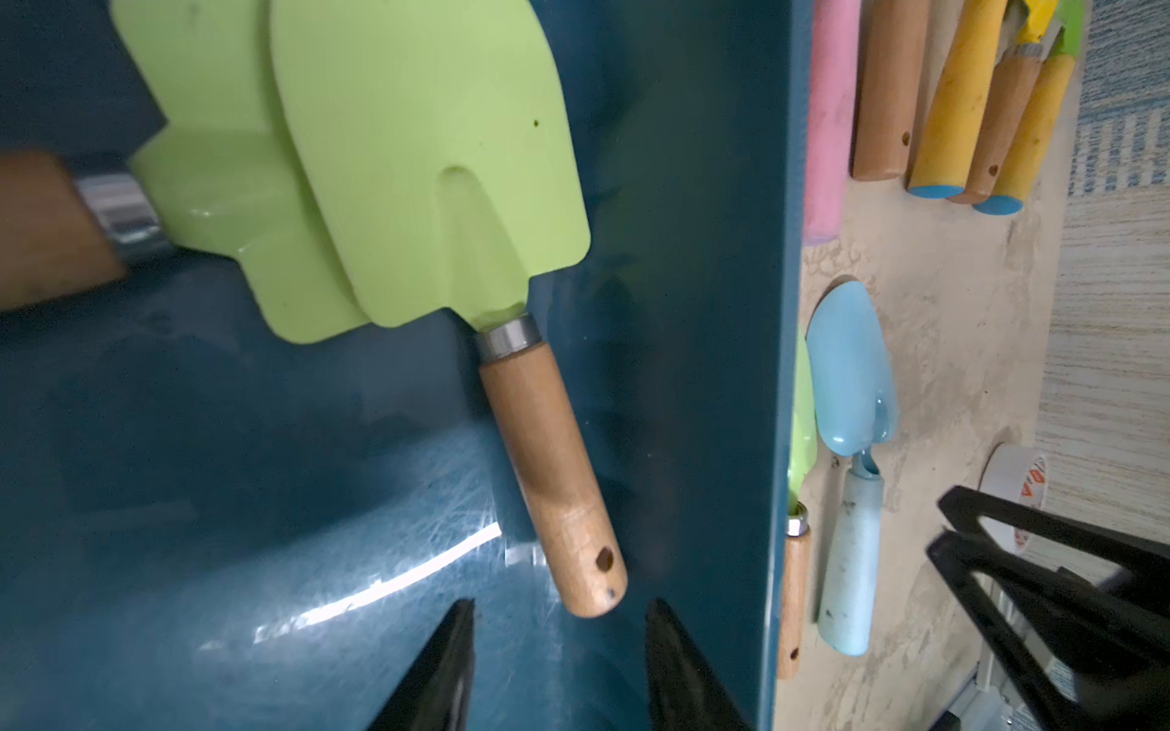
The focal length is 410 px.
Width across the wooden handle near (551, 476), please.
Answer:
0.023 m
Length of the wooden handle near (551, 476)?
Answer:
0.089 m
Along the viewing direction, how far away is the wooden handle near (551, 476)?
Answer:
0.123 m
